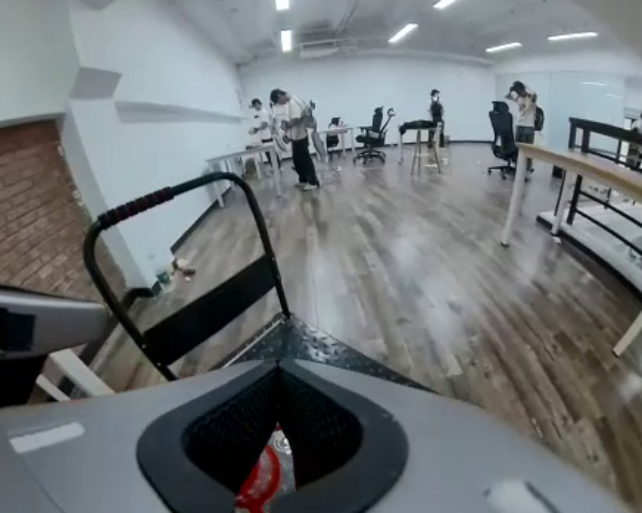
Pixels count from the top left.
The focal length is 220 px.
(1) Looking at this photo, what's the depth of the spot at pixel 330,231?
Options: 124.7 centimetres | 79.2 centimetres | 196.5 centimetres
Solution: 196.5 centimetres
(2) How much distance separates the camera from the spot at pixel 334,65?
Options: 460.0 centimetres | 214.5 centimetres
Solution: 460.0 centimetres
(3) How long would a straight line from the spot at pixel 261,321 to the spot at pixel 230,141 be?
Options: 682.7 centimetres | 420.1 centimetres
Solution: 420.1 centimetres
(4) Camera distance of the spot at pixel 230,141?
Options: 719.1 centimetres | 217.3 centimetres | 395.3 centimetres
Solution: 395.3 centimetres
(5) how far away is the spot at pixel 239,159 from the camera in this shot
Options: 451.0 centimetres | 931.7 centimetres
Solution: 451.0 centimetres
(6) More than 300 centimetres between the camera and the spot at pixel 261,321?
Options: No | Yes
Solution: No
